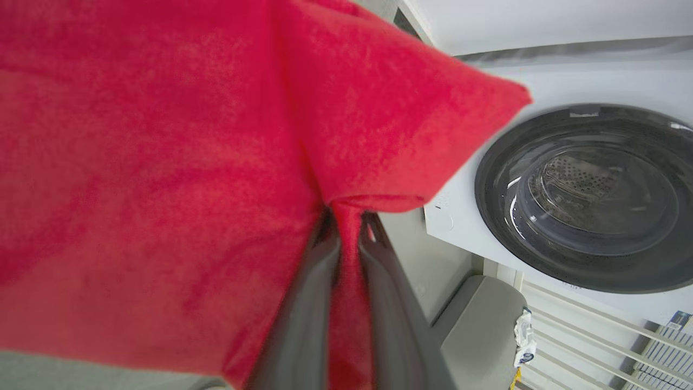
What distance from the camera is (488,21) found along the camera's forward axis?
597 millimetres

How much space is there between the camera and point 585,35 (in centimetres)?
52.1

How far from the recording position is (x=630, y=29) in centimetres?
46.7

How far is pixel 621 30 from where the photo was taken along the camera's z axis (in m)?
0.477

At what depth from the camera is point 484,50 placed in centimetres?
67.6

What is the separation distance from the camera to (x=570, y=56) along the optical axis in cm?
54.5

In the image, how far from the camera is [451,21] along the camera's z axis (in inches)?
25.22

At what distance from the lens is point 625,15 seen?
45.1cm

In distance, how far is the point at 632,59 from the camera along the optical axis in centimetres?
46.7
